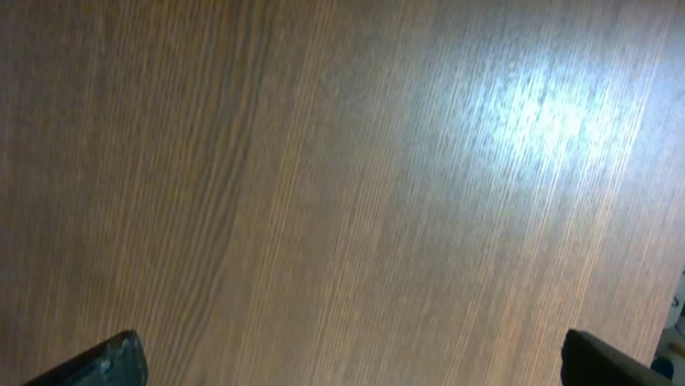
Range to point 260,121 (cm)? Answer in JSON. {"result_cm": 26.8}
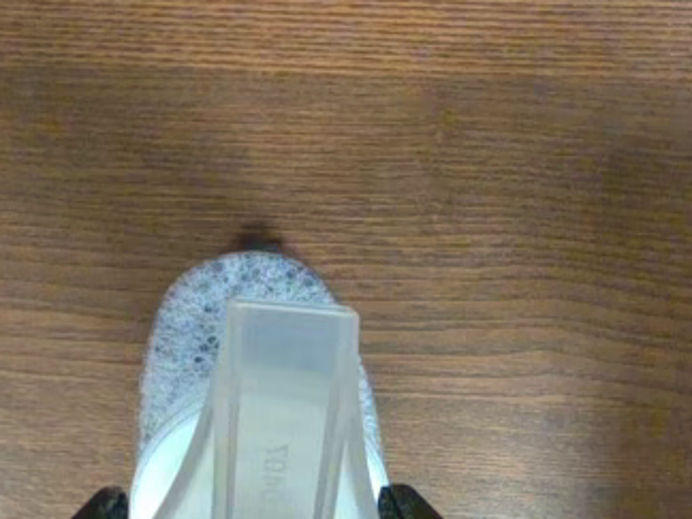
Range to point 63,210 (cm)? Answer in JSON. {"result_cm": 22.8}
